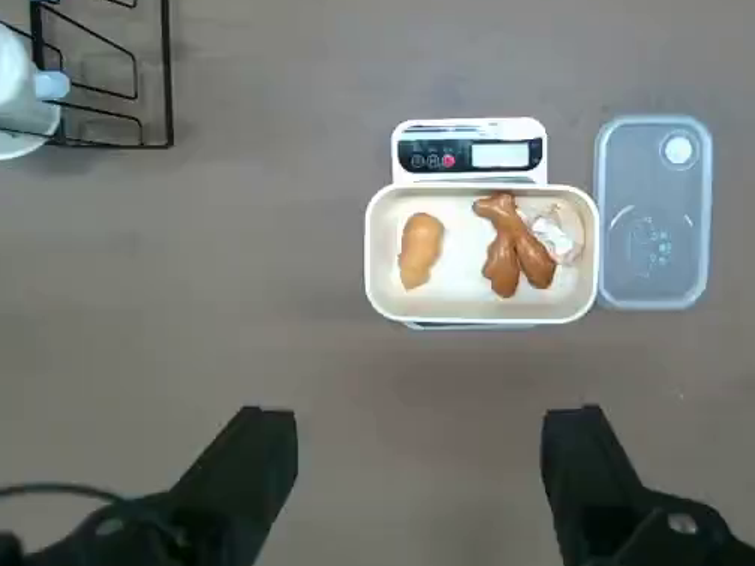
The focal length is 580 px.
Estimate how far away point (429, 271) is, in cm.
54.2
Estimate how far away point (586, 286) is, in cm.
50.3
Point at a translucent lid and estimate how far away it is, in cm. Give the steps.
Position in the image: (653, 160)
Endpoints: (653, 116), (653, 309)
Size in pixels = 309 - 116 = 193 px
Real size: about 19.3 cm
Depth = focal length * real size / size in pixels = 580 * 19.3 / 193 = 58.0 cm
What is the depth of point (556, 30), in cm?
56.3
